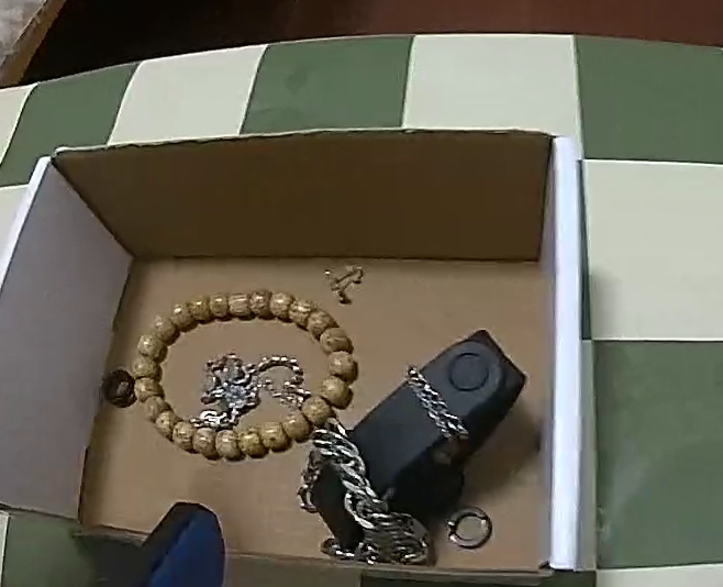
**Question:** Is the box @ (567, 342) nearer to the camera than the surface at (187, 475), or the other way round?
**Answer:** The box @ (567, 342)

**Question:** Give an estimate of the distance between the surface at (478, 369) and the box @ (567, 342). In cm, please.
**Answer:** 2.8 cm

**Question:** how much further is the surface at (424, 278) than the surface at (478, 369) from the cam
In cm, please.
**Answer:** 7.7 cm

